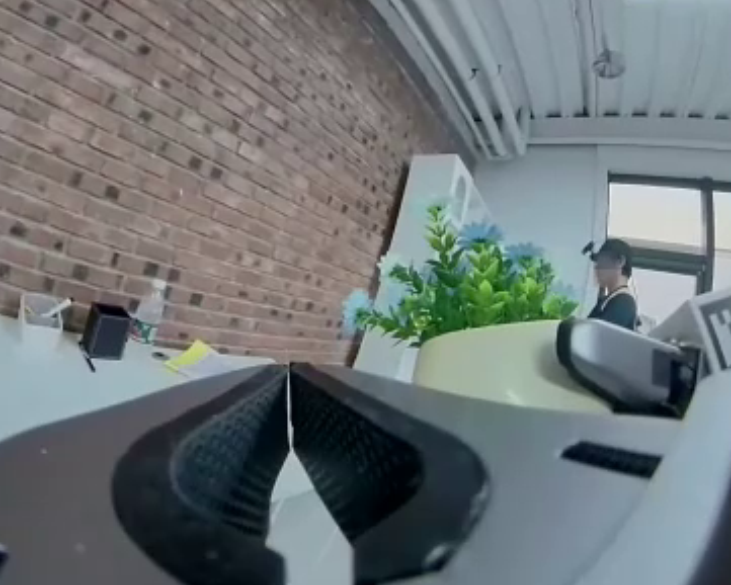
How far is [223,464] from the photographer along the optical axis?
0.246 ft

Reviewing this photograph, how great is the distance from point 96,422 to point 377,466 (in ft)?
0.222

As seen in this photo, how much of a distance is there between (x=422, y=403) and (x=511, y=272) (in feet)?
0.550

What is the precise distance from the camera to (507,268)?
226 millimetres

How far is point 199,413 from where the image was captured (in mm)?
71

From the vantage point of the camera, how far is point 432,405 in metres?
0.089

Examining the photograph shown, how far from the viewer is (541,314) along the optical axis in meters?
0.228

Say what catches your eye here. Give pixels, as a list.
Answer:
- small cup (41, 314)

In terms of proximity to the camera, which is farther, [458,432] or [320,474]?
[320,474]

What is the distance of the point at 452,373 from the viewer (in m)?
0.184

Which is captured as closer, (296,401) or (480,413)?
(480,413)

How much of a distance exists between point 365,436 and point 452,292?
0.156 metres

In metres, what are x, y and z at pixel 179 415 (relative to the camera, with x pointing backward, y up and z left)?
(-0.068, -0.034, 0.044)

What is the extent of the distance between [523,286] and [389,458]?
18.6cm

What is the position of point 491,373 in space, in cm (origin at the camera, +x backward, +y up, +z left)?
(-17.0, -4.4, -6.7)

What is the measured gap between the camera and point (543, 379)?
0.158 m

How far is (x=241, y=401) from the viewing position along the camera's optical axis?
0.278 feet
